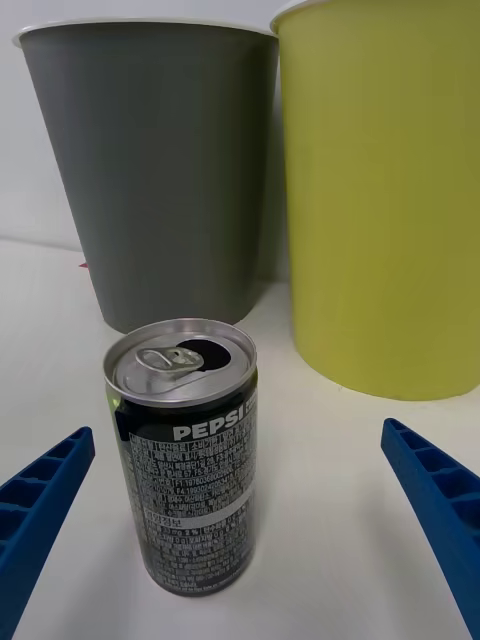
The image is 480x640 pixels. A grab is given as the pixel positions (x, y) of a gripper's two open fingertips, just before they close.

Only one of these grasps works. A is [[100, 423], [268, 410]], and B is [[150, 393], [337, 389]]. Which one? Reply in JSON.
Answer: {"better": "A", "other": "finger_hits_object"}

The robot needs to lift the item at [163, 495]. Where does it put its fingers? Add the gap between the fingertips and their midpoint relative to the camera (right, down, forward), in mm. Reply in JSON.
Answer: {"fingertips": [[84, 434], [281, 409]], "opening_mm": 74, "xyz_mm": [-19, 37, 148]}

